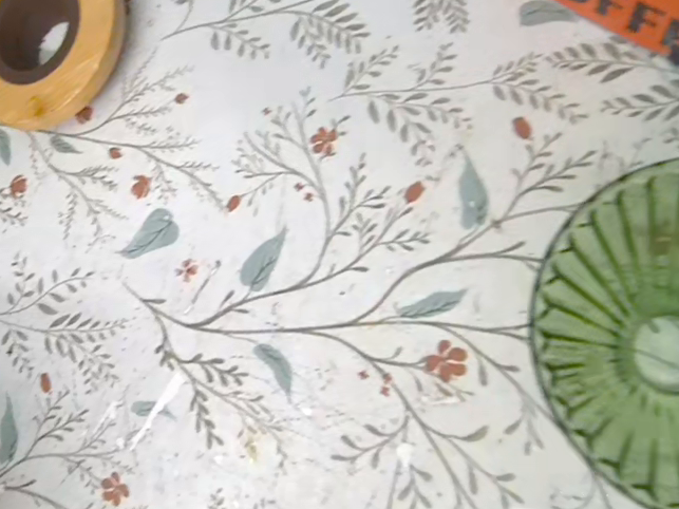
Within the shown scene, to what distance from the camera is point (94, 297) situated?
34.7 cm

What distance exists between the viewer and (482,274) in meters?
0.31

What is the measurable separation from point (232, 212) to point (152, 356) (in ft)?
0.25

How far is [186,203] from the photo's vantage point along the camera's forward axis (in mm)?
343

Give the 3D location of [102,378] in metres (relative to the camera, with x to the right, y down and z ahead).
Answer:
(-0.118, 0.057, 0.339)

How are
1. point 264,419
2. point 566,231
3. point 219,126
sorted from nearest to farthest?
point 566,231, point 264,419, point 219,126

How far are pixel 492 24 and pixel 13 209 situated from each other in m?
0.26

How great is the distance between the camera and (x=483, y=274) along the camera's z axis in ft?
1.01

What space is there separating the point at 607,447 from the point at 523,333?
0.08 metres

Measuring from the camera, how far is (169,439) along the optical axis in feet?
1.07

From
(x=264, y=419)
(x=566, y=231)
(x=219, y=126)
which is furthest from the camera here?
(x=219, y=126)

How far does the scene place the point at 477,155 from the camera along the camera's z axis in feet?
1.03

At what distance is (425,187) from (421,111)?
33 millimetres

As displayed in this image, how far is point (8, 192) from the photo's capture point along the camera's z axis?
14.53 inches

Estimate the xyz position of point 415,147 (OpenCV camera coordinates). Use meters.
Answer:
(0.031, -0.045, 0.321)

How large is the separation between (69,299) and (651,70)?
281 mm

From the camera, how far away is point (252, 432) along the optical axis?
0.32m

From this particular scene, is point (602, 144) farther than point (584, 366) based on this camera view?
Yes

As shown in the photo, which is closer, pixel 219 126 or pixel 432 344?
pixel 432 344

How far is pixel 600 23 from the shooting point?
1.008ft

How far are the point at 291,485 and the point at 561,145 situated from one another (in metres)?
0.17

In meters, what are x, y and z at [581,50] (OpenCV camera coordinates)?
(0.097, -0.080, 0.311)

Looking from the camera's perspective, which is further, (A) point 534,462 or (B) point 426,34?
(B) point 426,34
